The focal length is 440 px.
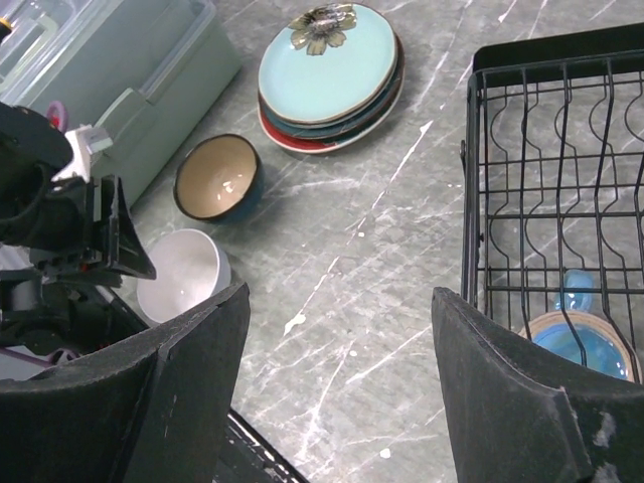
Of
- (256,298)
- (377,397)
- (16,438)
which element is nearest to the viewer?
(16,438)

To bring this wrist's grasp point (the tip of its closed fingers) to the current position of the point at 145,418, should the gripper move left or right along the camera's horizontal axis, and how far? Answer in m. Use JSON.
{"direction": "left", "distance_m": 0.037}

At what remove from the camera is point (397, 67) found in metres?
0.555

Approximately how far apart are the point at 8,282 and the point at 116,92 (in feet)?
0.866

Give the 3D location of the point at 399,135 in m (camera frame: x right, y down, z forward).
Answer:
(0.103, -0.139, 0.566)

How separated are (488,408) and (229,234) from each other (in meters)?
0.552

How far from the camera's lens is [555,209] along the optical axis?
45.4 cm

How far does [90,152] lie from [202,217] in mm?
141

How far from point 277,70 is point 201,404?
588mm

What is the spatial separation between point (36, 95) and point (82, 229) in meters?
0.216

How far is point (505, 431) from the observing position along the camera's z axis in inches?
2.84

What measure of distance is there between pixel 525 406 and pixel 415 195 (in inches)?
18.84

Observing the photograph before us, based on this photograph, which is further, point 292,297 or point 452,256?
point 292,297

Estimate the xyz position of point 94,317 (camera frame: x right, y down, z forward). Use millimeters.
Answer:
(-294, 99, 588)

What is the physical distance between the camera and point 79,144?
1.463ft

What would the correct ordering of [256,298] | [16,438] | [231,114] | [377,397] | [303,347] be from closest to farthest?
[16,438]
[377,397]
[303,347]
[256,298]
[231,114]

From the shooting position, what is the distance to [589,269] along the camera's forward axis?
41.5 cm

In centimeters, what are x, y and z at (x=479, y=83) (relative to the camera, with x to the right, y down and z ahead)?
(18.2, -18.3, 48.9)

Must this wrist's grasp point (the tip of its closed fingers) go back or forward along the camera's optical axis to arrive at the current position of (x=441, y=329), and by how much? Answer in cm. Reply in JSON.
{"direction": "back", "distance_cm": 2.3}

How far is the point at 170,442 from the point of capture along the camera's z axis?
3.59 inches

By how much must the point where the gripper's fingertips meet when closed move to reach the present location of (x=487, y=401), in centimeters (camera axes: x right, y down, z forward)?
(2.6, 1.3, -6.7)

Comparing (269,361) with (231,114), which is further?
(231,114)

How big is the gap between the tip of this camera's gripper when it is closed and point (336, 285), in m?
0.377

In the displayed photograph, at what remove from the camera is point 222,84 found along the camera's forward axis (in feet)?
2.301

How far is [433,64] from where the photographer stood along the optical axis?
586mm

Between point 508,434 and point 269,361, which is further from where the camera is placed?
point 269,361

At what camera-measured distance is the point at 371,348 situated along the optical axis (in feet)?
1.581
